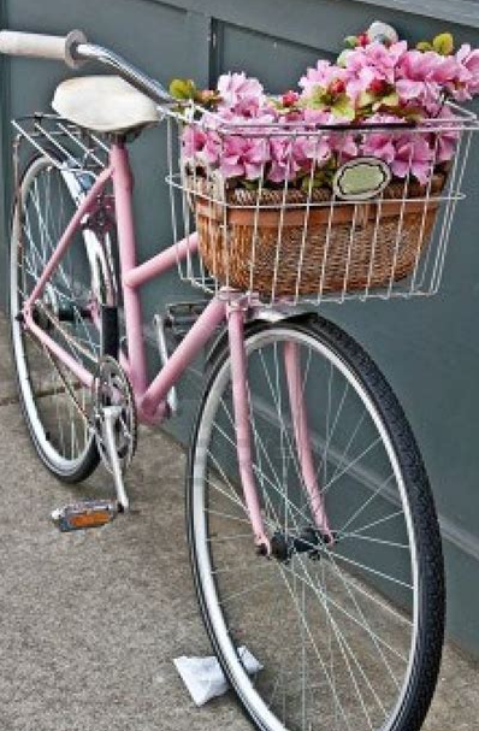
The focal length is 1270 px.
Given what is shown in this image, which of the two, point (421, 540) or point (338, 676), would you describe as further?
point (338, 676)

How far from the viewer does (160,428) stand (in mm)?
4334

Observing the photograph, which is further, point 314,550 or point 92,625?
point 92,625

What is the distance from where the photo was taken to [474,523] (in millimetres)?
3105

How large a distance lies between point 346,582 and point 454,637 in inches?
12.3

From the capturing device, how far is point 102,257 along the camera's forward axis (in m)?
3.40

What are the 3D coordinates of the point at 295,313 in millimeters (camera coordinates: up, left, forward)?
(107, -115, 2617)

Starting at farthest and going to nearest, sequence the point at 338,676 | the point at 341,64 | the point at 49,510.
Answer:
the point at 49,510 > the point at 338,676 > the point at 341,64

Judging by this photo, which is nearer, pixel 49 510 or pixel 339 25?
pixel 339 25

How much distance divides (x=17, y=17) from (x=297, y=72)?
1.83 m

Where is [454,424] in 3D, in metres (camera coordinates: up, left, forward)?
(-0.14, -0.53, 3.11)

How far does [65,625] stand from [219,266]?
4.38 ft

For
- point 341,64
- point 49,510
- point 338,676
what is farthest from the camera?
point 49,510

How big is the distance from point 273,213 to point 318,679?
1.36 meters

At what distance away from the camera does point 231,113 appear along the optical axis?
227cm

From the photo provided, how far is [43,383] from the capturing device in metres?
4.34

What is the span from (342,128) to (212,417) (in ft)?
3.13

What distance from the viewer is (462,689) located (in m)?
3.06

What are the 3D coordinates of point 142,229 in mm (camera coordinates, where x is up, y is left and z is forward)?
(449, 320, 4198)

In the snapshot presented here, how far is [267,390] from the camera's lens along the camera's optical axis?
143 inches

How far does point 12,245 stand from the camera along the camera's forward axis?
4.15 meters

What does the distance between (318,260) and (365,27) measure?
1.01 m

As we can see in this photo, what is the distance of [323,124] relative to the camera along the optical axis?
221 centimetres
